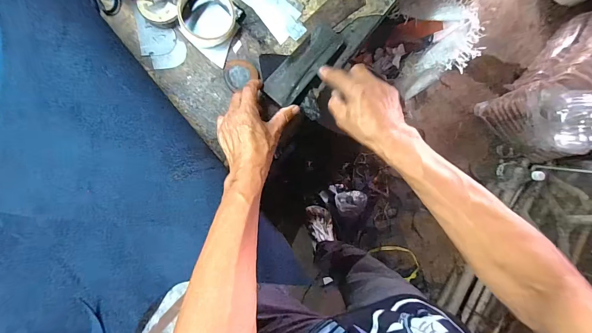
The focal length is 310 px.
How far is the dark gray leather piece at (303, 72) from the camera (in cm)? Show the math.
Endpoints: (271, 100), (338, 33)
True size ≈ 14.7 cm
Size in pixels = √((338 − 271)² + (100 − 33)²) = 95 px
Depth = focal length × true size / size in pixels = 310 × 14.7 / 95 = 48.0 cm
